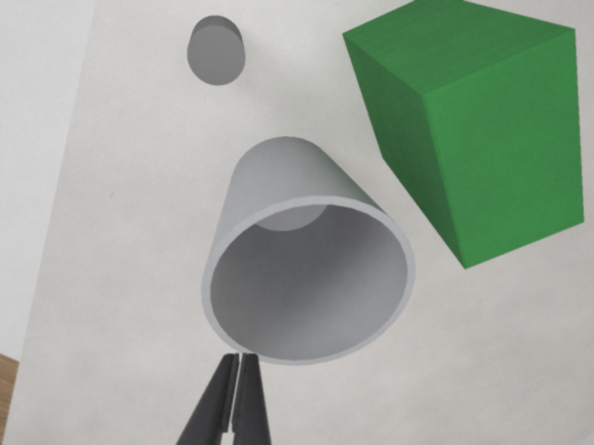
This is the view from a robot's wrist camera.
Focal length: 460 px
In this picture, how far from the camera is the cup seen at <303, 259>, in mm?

219 millimeters

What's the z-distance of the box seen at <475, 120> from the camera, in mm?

121 millimeters

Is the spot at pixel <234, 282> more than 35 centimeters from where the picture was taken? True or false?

false

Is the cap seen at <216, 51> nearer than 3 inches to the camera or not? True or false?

false

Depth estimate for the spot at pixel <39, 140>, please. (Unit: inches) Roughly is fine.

8 inches

